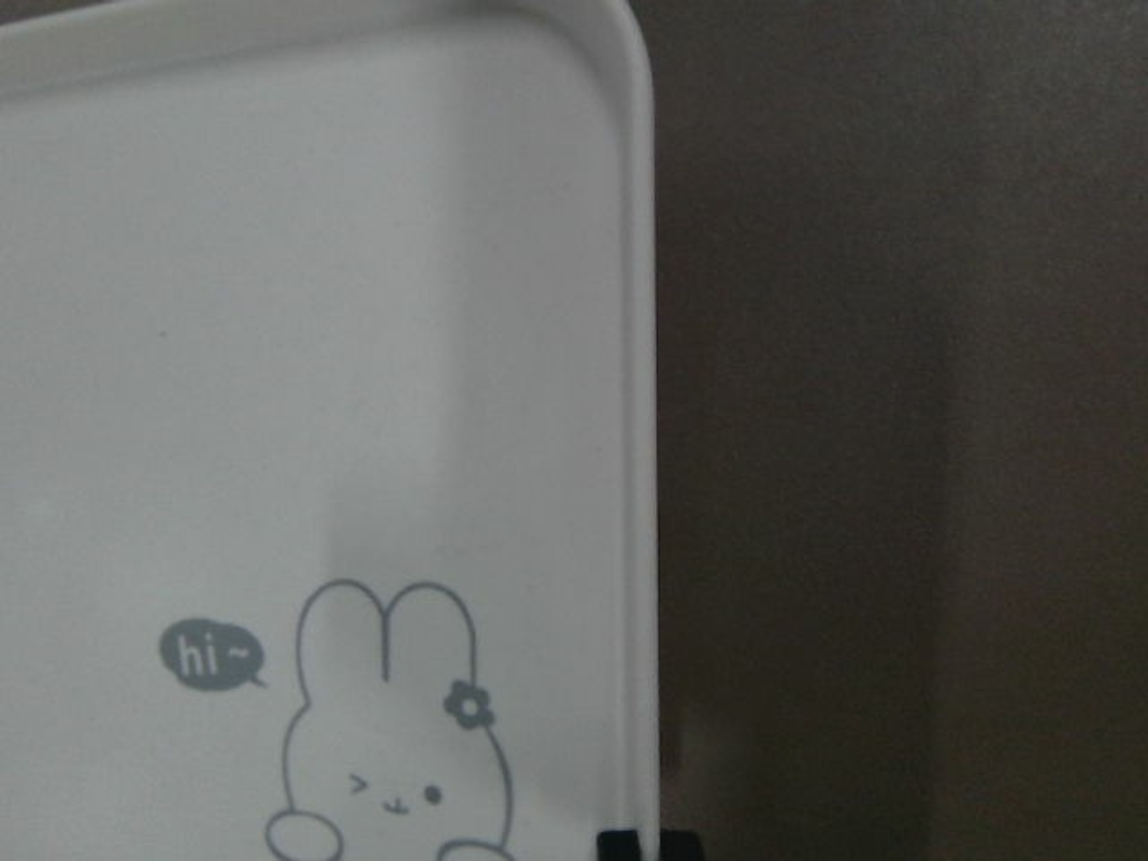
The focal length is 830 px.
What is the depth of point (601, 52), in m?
0.17
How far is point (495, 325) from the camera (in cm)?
17.7
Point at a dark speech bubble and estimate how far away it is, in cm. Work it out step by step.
Location: (212, 655)
Endpoints: (212, 621), (212, 691)
Span in pixels = 691 - 621 = 70 px
Physical span ≈ 1.7 cm
Distance from the camera = focal length · physical span / span in pixels = 830 · 1.7 / 70 = 20.2 cm
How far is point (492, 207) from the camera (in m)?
0.18
